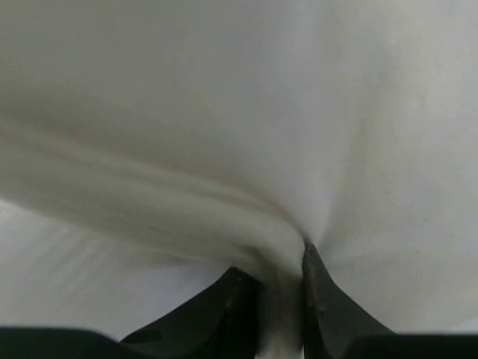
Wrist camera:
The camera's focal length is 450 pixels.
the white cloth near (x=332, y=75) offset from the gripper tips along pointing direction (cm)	3
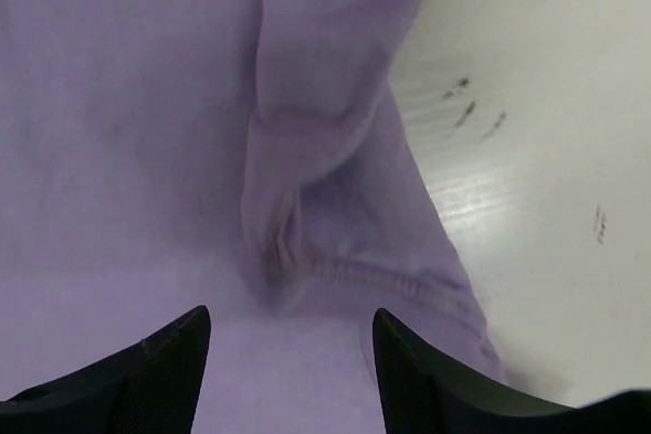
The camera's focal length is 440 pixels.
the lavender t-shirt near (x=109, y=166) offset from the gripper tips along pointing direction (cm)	4
